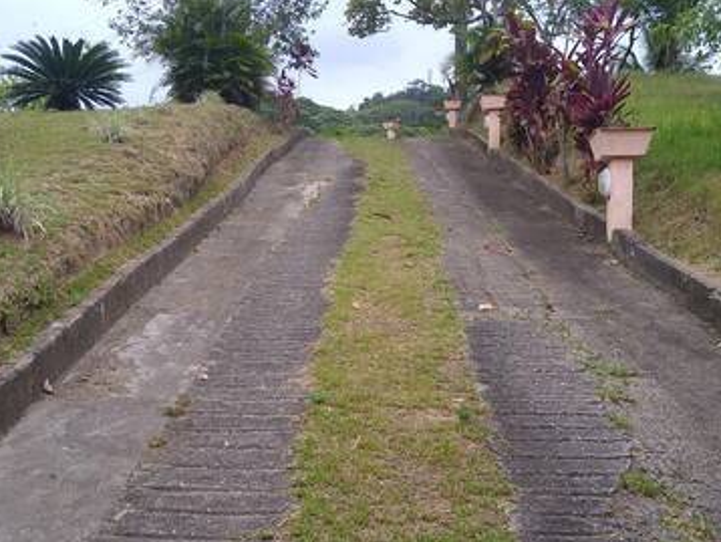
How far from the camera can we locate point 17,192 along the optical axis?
6841 millimetres

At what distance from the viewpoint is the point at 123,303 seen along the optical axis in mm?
6865

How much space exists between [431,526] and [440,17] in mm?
24292

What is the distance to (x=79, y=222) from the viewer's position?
7.34 metres

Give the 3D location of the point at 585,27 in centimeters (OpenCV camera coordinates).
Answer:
(237, -257, 1028)

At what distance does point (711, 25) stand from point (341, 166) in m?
7.46

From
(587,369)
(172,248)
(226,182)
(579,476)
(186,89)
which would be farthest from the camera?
(186,89)

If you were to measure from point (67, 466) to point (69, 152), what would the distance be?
621cm

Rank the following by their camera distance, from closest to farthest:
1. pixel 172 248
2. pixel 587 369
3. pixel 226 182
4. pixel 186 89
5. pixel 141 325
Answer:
pixel 587 369 < pixel 141 325 < pixel 172 248 < pixel 226 182 < pixel 186 89

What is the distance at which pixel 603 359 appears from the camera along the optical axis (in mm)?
5808

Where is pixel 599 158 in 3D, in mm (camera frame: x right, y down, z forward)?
(2334, -1098, 9446)

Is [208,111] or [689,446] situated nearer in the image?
[689,446]

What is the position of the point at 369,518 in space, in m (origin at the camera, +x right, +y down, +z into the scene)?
(0.03, 0.94, 3.56)

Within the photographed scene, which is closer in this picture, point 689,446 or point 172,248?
point 689,446

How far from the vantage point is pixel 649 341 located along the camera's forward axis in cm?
625

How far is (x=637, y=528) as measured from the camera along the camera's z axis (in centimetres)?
354

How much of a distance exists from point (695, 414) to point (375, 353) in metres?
1.82

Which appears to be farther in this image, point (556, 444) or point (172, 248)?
point (172, 248)

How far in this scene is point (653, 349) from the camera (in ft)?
19.9

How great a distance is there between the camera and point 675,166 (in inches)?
391

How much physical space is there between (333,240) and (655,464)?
5733 mm

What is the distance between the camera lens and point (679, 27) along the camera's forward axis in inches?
402

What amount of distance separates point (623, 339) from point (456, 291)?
147 cm
